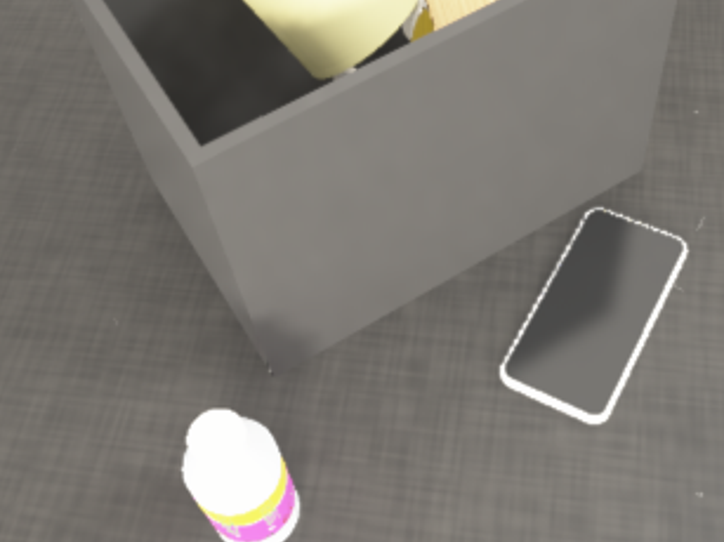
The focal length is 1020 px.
**Question:** What's the range from the camera to the bottle seen at x=241, y=481?
**Answer:** around 53.2 centimeters

**Question:** What's the range from the camera to the phone seen at x=593, y=314?
**Answer:** around 65.3 centimeters

**Question:** What's the range from the camera to the surface at x=682, y=45?
**Answer:** around 78.1 centimeters

**Question:** What's the range from the camera to the surface at x=347, y=170?
**Answer:** around 54.2 centimeters

**Question:** What's the range from the camera to the surface at x=619, y=133?
**Answer:** around 66.5 centimeters

**Question:** What's the range from the camera to the surface at x=569, y=109?
**Answer:** around 61.2 centimeters

